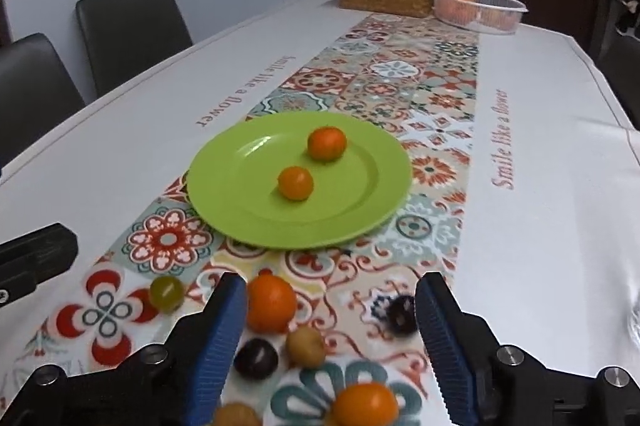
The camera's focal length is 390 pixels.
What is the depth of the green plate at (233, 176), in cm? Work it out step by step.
Real size ≈ 21.5 cm
Opposite edges: (187, 180), (411, 180)
Size in pixels = 411 − 187 = 224 px
Distance from the camera = focal length × real size / size in pixels = 390 × 21.5 / 224 = 37.4 cm
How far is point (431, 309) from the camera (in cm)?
10.4
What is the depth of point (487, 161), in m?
0.421
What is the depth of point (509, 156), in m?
0.428
